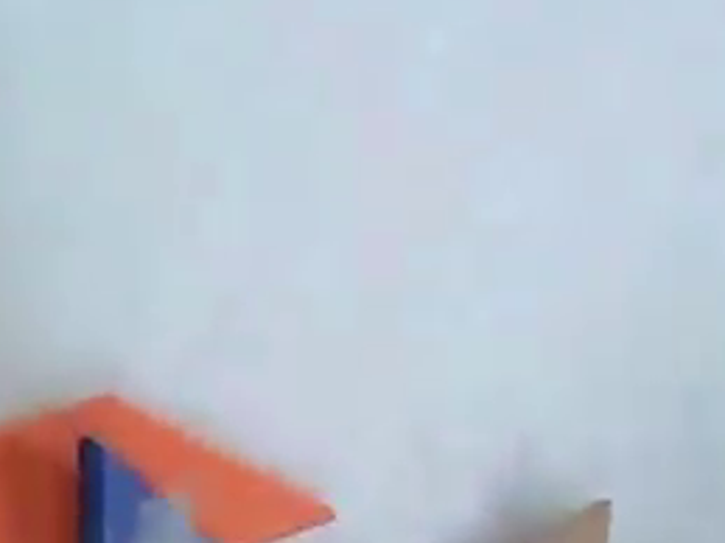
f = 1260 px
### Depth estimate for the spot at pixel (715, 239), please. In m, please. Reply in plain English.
It's about 0.204 m away.

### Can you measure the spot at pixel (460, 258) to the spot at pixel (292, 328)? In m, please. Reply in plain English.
About 0.028 m apart.

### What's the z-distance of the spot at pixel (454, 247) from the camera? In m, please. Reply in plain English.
It's about 0.193 m away.

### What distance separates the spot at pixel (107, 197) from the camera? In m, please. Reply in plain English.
0.181 m, roughly.

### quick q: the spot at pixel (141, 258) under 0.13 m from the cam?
no

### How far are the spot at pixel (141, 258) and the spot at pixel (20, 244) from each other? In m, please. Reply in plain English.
The distance is about 0.017 m.

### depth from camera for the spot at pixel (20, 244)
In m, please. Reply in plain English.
0.177 m.

